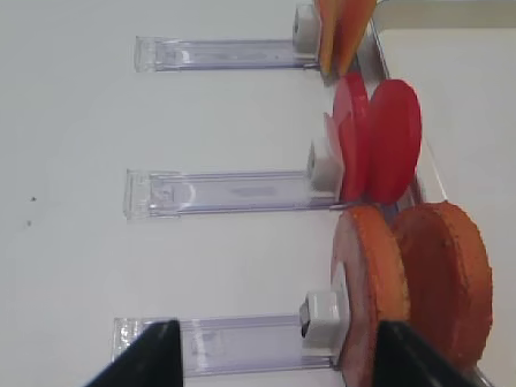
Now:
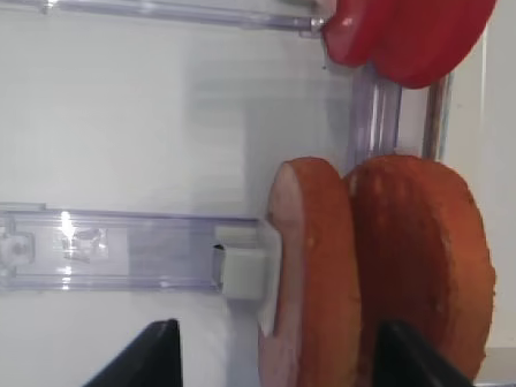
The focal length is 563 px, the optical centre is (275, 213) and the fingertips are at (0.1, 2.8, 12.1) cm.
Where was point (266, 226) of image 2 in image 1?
[334, 273]
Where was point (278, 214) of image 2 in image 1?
[340, 256]
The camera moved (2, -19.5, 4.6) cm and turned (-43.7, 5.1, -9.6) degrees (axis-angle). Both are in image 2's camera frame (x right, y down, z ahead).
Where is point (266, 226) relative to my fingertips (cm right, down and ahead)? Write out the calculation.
Same point in image 1: (334, 273)
Lens distortion: small
Corrected for the turn = (334, 273) rotated by (43.7, -5.1, 9.6) degrees = (320, -209)
Shift in y = -209 - 226 = -435 px
Pixels from centre = -209 - 213 = -422 px
Depth = (focal length * move down - pixels from centre * move ahead) / shift = (563 * (-19.5) - (-422) * 4.6) / (-435) = (-10978.5 - (-1941.2)) / (-435) = -9037.3 / (-435) = 20.8 cm
Right of the camera = (x - centre x) * depth / focal length = (266 - 275) * 20.8 / 563 = -0.3 cm
Down from the camera = (y - centre y) * depth / focal length = (226 - 213) * 20.8 / 563 = 0.5 cm
Offset = (right, down, depth) - fingertips = (-0.3, 0.5, 20.8) - (0.1, 2.8, 12.1) = (-0.4, -2.3, 8.7) cm
Between the fingers? no
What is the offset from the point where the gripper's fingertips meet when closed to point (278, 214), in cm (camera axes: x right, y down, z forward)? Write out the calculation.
Same point in image 1: (340, 256)
Lens distortion: small
Corrected for the turn = (340, 256) rotated by (43.7, -5.1, 9.6) degrees = (332, -234)
Shift in y = -234 - 214 = -448 px
Pixels from centre = -234 - 213 = -447 px
Depth = (focal length * move down - pixels from centre * move ahead) / shift = (563 * (-19.5) - (-447) * 4.6) / (-448) = (-10978.5 - (-2056.2)) / (-448) = -8922.3 / (-448) = 19.9 cm
Right of the camera = (x - centre x) * depth / focal length = (278 - 275) * 19.9 / 563 = 0.1 cm
Down from the camera = (y - centre y) * depth / focal length = (214 - 213) * 19.9 / 563 = 0.0 cm
Offset = (right, down, depth) - fingertips = (0.1, 0.0, 19.9) - (0.1, 2.8, 12.1) = (0.0, -2.8, 7.8) cm
Between the fingers? no
